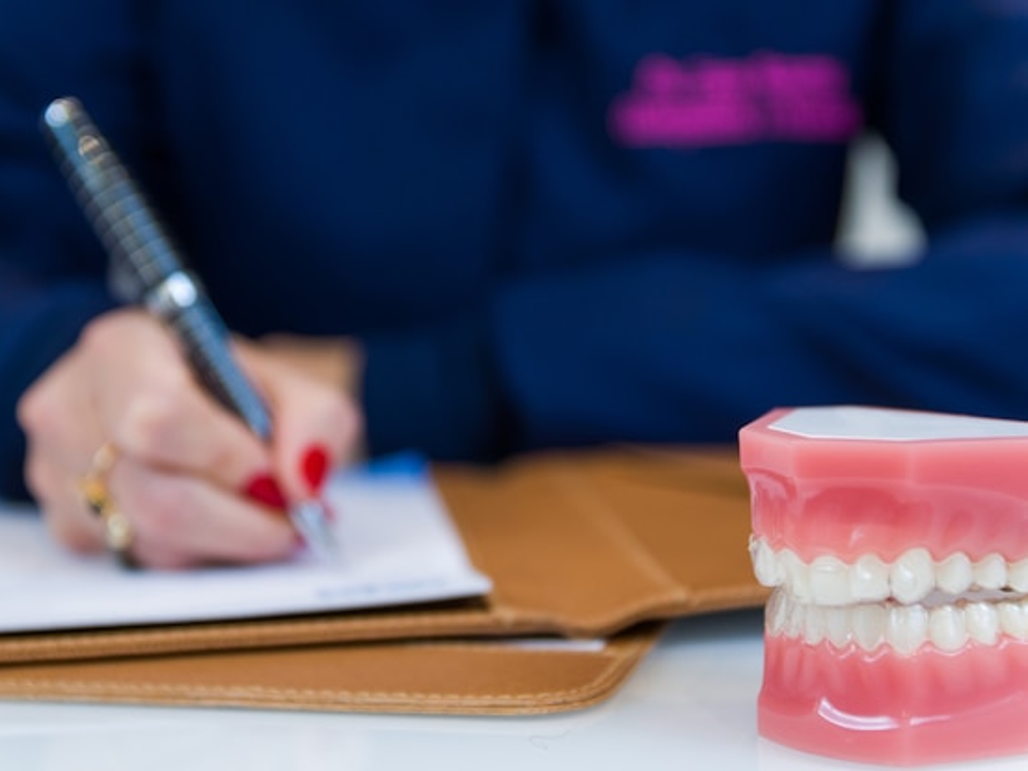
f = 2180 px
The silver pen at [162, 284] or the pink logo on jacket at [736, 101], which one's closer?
The silver pen.
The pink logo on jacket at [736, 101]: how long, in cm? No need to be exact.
8 centimetres.
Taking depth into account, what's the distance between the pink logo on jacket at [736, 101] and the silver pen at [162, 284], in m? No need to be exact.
0.26 metres.
